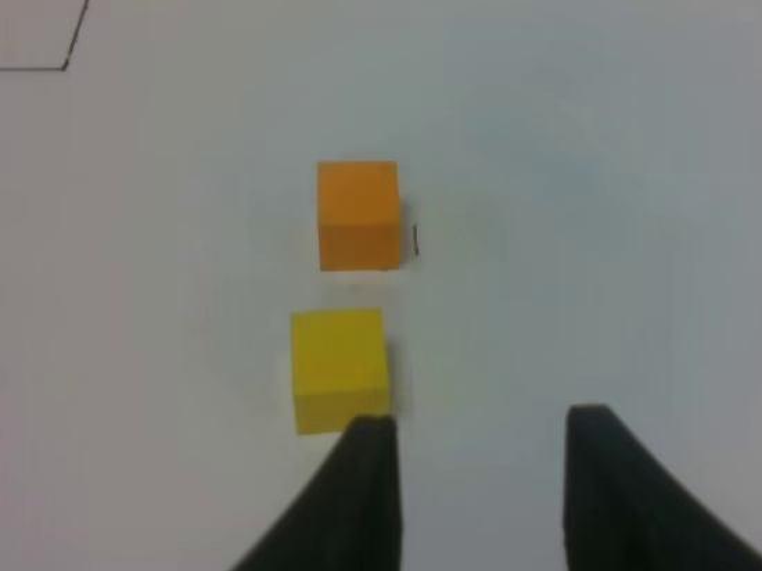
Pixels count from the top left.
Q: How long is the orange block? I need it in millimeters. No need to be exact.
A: 53 millimeters
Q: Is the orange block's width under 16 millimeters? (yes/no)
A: no
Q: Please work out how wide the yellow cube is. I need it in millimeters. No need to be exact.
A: 39 millimeters
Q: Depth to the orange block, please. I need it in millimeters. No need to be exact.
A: 400 millimeters
